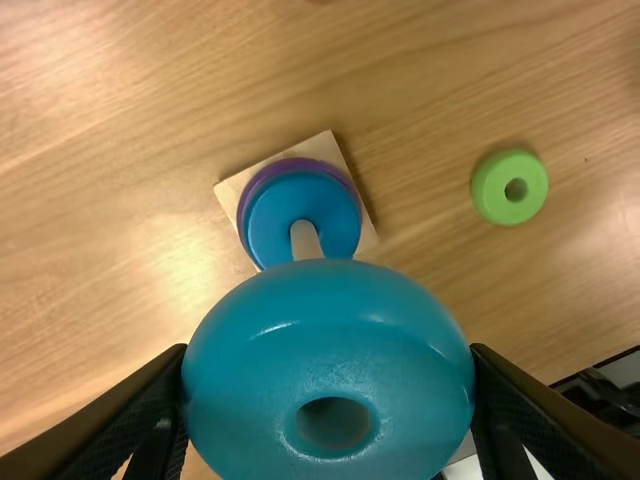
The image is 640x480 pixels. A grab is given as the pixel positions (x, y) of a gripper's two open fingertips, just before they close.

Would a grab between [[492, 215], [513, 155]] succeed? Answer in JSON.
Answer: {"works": false, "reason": "too_narrow"}

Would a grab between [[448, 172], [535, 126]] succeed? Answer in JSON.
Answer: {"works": false, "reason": "slips"}

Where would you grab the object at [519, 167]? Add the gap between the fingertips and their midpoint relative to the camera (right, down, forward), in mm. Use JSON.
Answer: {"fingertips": [[485, 234], [520, 134]], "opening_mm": 74, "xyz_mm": [130, -38, 283]}

